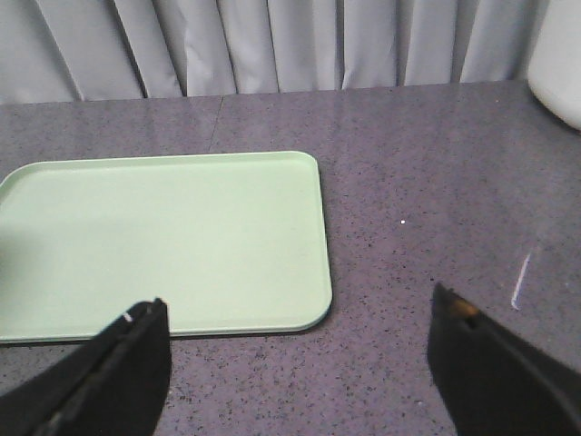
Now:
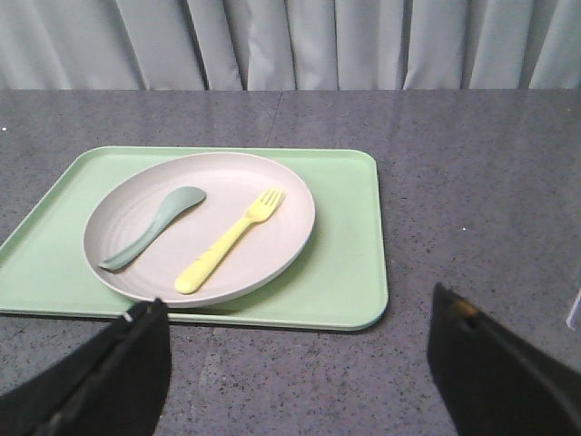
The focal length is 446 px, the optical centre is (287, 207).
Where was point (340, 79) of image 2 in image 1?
[280, 81]
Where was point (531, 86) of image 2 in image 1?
[462, 80]
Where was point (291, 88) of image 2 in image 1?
[232, 92]
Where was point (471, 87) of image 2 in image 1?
[406, 84]
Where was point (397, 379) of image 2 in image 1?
[343, 374]
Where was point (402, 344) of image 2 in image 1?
[347, 339]
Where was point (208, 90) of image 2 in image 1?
[146, 98]
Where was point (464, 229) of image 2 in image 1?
[403, 222]
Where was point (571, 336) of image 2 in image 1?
[509, 316]
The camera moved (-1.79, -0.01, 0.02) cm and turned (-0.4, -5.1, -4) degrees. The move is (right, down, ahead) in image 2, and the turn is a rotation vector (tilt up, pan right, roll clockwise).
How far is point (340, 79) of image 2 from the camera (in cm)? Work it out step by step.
In image 1: (280, 81)
Lens distortion: small
Without the rotation = (280, 81) rotated by (0.4, 5.1, 4) degrees = (329, 78)
Disparity in x = 329 - 340 = -11 px
Pixels from centre = 329 - 287 = 42 px
Depth = (focal length * move right - pixels from centre * move ahead) / disparity = (446 * (-1.79) - 42 * 0.02) / (-11) = (-798.34 - 0.84) / (-11) = -799.18 / (-11) = 72.7 cm
